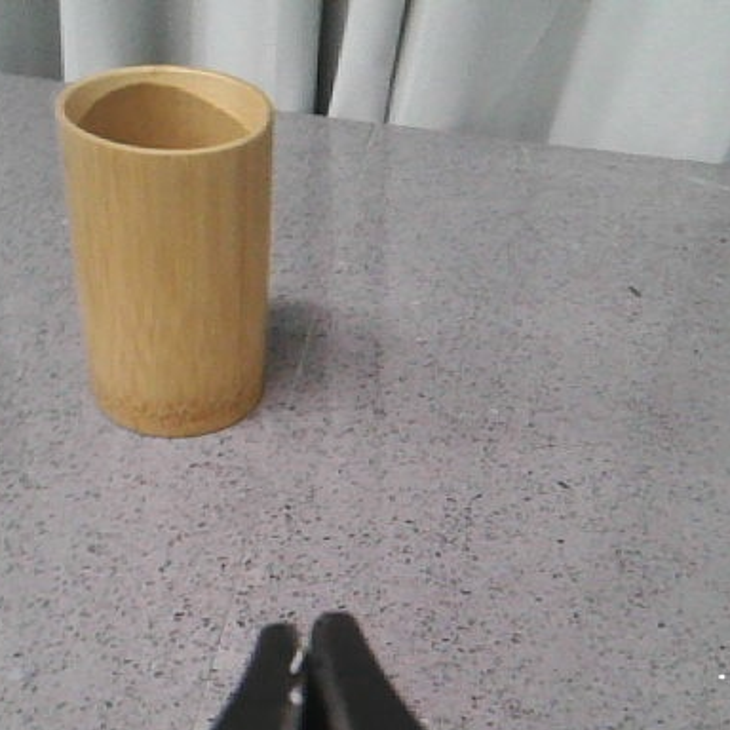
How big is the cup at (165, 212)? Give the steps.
True size ≈ 14.9 cm
Edges: (165, 67), (165, 436)
Size in pixels = 436 − 67 = 369 px
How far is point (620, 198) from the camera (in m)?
0.598
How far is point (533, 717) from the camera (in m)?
0.305
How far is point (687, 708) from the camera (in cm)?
31.0
